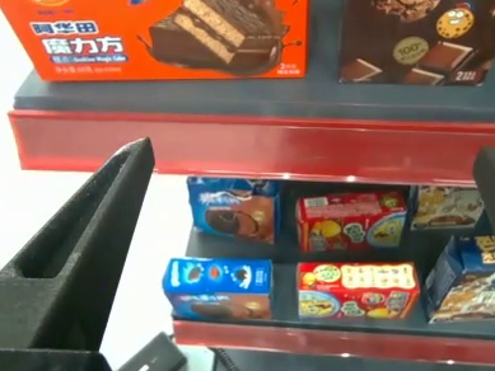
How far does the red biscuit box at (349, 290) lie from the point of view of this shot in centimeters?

51.1

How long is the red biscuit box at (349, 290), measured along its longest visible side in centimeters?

14.6

